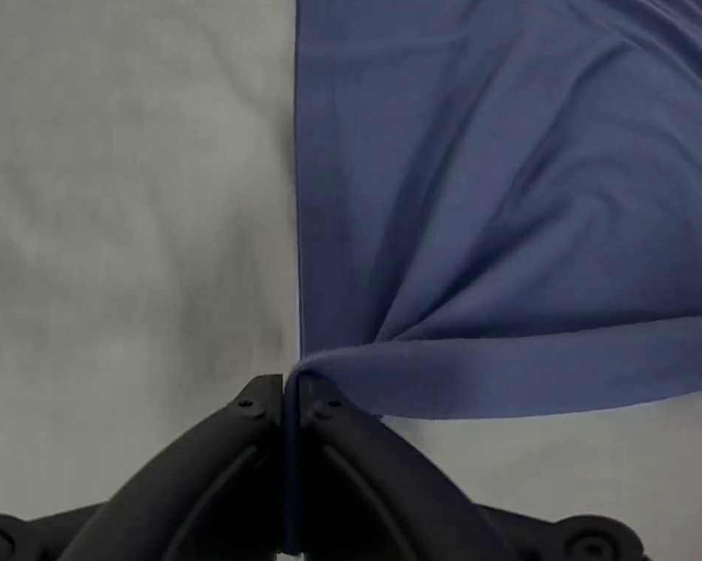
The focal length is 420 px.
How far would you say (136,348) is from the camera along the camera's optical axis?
0.539 ft

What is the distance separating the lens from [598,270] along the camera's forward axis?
0.19 metres

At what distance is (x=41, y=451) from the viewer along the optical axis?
14.3cm

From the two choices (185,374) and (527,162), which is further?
(527,162)

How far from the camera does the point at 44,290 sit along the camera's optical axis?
16.5 cm

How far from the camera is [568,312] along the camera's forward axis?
0.18m

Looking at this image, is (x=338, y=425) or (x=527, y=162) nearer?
(x=338, y=425)

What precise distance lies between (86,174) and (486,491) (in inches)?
9.65

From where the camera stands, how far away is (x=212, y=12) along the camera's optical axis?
0.787 feet

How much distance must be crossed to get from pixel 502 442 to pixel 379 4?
10.75 inches

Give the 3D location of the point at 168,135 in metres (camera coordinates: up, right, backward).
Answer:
(0.076, -0.098, -0.201)

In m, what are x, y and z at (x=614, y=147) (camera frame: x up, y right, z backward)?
(0.070, 0.162, -0.216)

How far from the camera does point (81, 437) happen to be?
14.9cm

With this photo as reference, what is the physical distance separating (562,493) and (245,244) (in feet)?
0.61

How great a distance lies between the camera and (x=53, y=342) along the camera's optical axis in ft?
0.52

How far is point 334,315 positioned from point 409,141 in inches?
3.89

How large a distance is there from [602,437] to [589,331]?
0.05 meters

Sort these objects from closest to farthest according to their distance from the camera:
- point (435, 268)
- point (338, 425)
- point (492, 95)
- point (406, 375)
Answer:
point (338, 425) → point (406, 375) → point (435, 268) → point (492, 95)

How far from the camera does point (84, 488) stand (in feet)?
0.47

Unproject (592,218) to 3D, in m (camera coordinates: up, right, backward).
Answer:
(0.027, 0.128, -0.200)

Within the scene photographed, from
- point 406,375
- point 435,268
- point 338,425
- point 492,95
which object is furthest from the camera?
point 492,95

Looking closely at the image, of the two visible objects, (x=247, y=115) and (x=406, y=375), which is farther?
(x=247, y=115)

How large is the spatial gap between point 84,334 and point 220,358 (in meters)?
0.06
